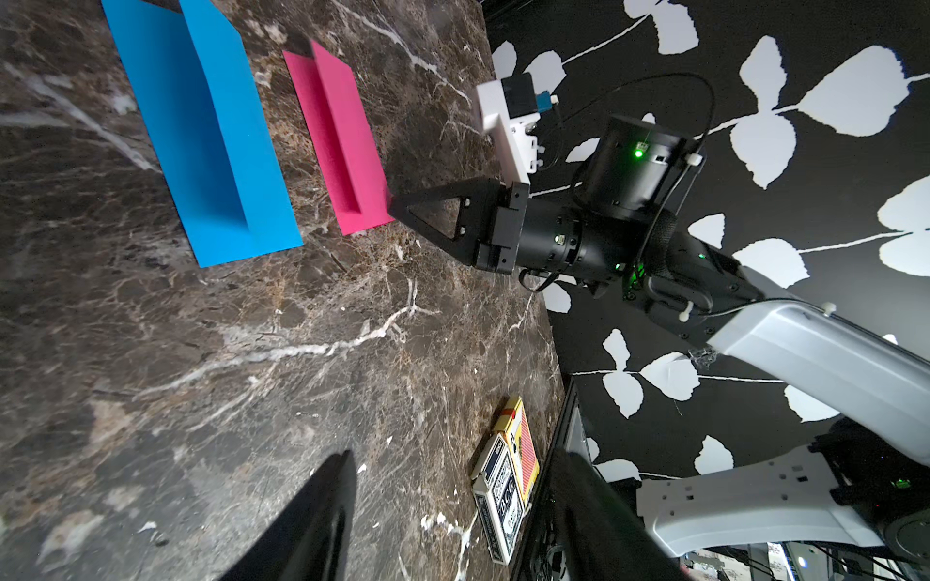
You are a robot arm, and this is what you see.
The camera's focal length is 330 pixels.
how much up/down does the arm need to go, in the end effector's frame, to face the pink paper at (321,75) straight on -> Up 10.6 cm.
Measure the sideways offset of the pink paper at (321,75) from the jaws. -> Left 9.4 cm.
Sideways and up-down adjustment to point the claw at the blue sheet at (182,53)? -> Left 13.9 cm; up 11.0 cm.
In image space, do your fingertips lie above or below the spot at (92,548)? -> Above.
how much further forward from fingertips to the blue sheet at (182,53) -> 13.3 cm.
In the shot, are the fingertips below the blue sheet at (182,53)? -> Yes.
